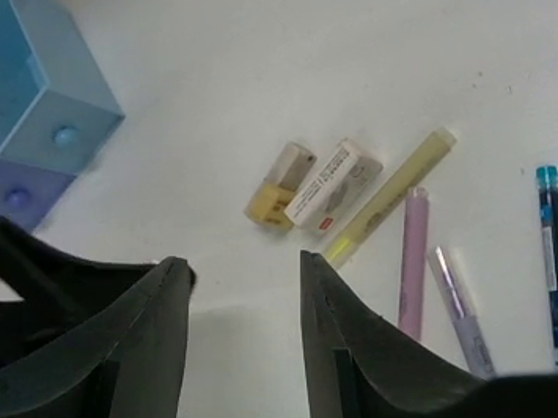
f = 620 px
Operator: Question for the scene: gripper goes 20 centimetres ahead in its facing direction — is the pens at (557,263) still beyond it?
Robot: No.
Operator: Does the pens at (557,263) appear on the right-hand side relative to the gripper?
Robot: Yes.
